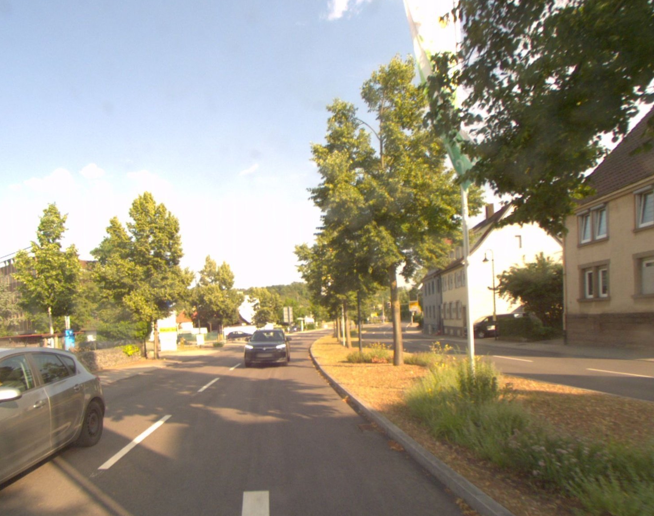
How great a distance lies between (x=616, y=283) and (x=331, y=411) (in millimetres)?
18661

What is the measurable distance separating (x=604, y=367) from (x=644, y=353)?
15.6 feet

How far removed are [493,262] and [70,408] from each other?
39.1 meters

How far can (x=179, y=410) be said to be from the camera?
7.99 meters

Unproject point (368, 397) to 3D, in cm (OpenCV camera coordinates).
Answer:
(91, 315, 909)

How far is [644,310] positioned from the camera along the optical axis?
766 inches

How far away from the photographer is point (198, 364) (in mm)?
19834

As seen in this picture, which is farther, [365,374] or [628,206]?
[628,206]

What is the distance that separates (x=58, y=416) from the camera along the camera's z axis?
409 centimetres

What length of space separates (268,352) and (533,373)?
30.2 ft

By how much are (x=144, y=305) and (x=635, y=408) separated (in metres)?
19.2

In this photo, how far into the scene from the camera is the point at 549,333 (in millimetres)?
28523

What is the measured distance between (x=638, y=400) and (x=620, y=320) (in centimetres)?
1357

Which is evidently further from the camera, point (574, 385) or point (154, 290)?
point (154, 290)

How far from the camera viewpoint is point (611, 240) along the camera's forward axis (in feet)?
71.0

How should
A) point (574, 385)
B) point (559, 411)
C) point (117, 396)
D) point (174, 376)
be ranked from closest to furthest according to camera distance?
point (559, 411) → point (117, 396) → point (574, 385) → point (174, 376)

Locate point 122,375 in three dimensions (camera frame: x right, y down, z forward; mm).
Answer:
(-8186, 4533, 14572)

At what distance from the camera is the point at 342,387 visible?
34.2 ft

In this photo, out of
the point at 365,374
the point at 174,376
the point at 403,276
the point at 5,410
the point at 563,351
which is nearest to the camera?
the point at 5,410

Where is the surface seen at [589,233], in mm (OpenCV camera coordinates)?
(13148, -985, 23889)

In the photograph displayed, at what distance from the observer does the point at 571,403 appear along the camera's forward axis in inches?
316

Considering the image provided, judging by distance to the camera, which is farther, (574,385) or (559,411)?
(574,385)

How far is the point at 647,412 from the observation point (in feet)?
23.2
